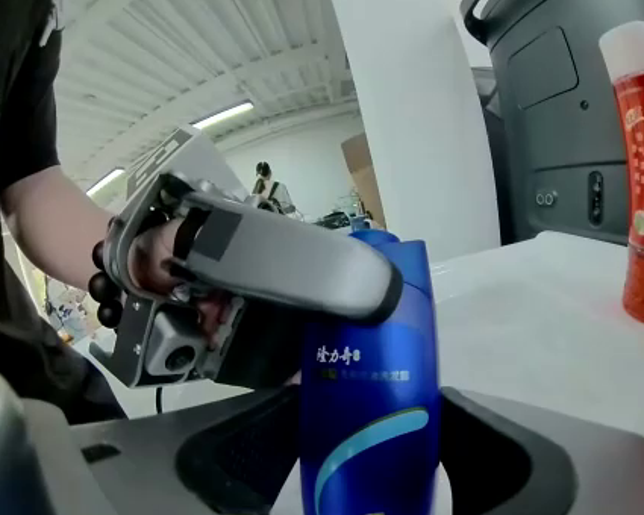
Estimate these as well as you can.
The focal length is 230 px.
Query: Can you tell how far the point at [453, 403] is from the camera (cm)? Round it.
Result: 6 cm.
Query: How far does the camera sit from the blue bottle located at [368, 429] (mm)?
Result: I'd estimate 60 mm.
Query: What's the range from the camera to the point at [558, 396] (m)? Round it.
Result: The depth is 0.10 m.
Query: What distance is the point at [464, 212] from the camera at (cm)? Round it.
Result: About 44 cm.
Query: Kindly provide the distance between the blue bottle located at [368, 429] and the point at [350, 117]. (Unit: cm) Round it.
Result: About 425 cm, straight-line.
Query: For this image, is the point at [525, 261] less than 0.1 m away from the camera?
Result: No.
